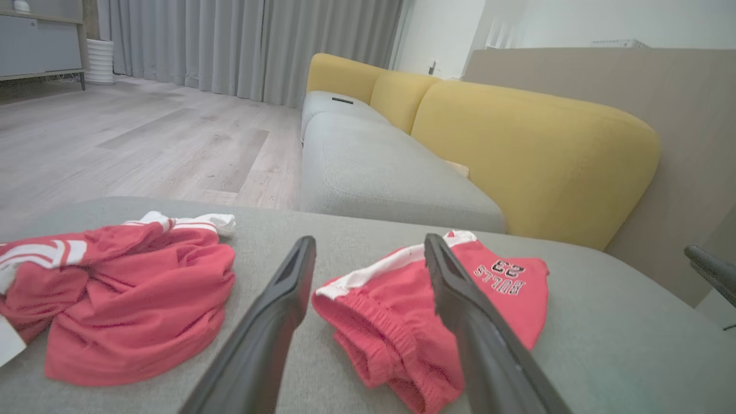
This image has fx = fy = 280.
From the camera, how far is point (x=253, y=72) (centimetres)? No need to be exact. Leave out the unit.
328
Which would the camera see as farther away: point (x=104, y=180) or point (x=63, y=306)?
point (x=104, y=180)
Can you measure point (x=63, y=306) to point (x=253, y=72) (centimetres)? No need to be exact. Leave out the unit.
376
